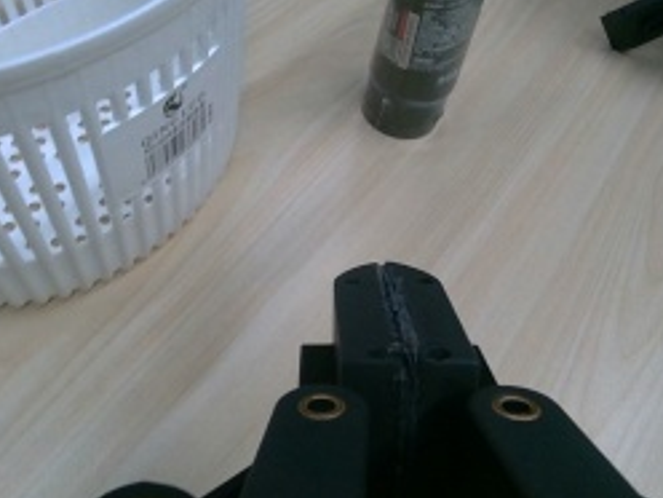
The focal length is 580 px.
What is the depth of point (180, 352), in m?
0.200
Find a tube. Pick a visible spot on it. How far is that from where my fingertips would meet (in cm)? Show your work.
Where the fingertips would meet: pixel (381, 312), depth ≈ 11.4 cm
Tube: pixel (426, 44), depth ≈ 22.7 cm
Ahead = object depth - fingertip depth = 22.7 - 11.4 = 11.3 cm
Right of the fingertips ≈ 2.7 cm
Down from the fingertips ≈ -9.7 cm
Total distance = √(ahead² + right² + down²) = √(11.3² + 2.7² + (-9.7)²) = 15.1 cm
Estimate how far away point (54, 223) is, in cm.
16.4
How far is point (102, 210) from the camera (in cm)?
17.5
